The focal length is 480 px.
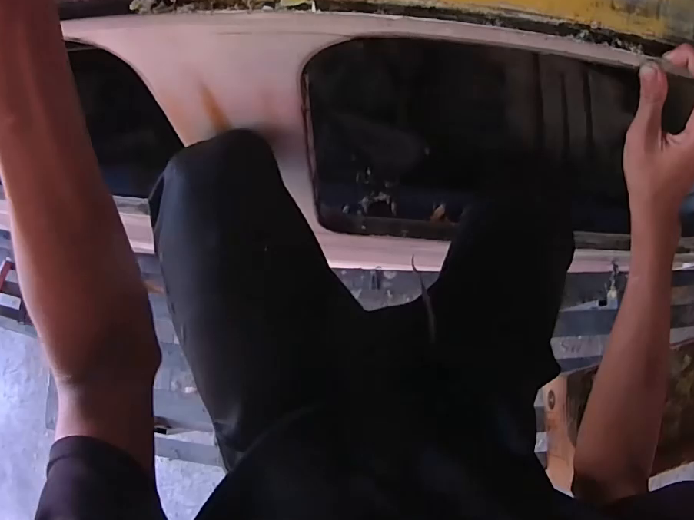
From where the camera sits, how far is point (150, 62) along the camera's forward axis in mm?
334

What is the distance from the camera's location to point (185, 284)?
41.3 cm

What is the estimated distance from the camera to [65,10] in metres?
0.262

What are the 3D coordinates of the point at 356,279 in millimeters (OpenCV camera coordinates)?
(18, 36, 885)

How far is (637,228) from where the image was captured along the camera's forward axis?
1.064ft

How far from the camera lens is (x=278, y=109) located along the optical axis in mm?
385

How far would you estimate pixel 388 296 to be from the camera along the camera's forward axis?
0.870m

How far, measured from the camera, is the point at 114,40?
305 mm

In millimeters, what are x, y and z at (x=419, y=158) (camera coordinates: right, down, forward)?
(135, -184, 853)

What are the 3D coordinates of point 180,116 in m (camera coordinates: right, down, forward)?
(-0.156, -0.133, 0.411)

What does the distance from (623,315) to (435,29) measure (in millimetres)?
278

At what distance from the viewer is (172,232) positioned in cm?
41.5

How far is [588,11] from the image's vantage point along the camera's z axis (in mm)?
249
